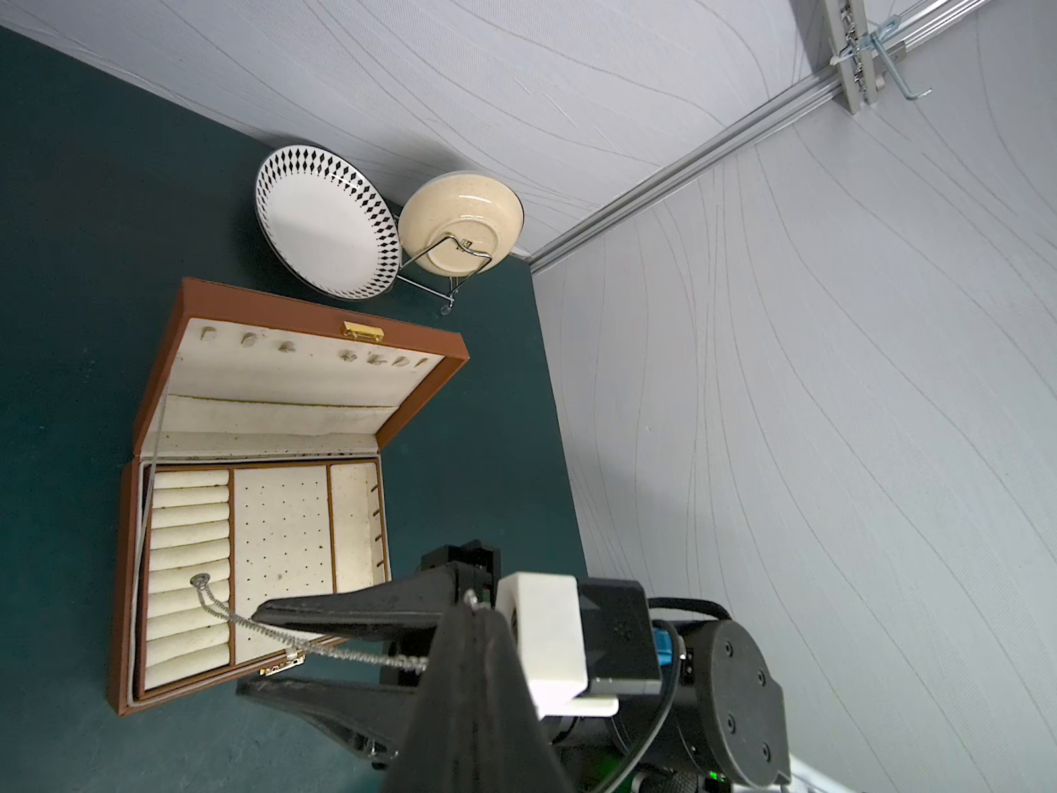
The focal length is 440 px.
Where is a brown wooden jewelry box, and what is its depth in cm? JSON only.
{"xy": [287, 386], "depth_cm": 38.0}
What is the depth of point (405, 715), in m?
0.167
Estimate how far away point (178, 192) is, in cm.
48.8
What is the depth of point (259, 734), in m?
0.405
